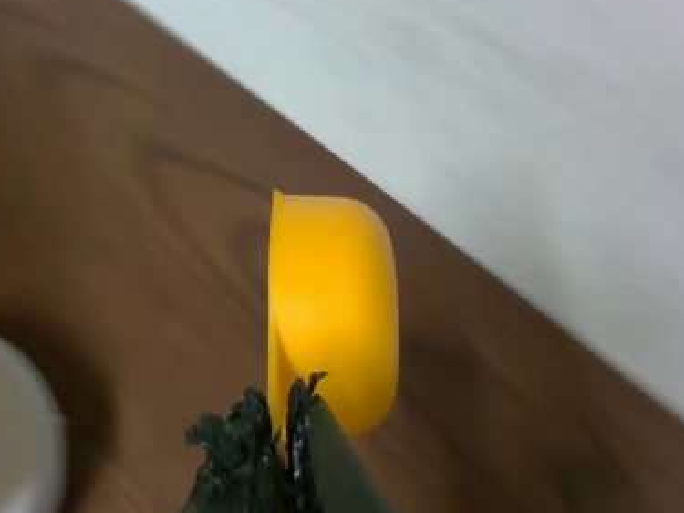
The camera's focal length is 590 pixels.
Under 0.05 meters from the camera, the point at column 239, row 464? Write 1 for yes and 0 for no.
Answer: 0
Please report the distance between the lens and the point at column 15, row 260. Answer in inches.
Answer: 13.1 inches
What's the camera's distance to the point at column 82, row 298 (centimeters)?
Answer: 33.4 centimeters
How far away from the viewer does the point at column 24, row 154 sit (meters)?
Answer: 0.375 meters
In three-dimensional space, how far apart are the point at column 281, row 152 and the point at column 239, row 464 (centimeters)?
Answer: 37.6 centimeters
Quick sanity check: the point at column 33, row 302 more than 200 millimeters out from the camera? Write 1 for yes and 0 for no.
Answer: 1
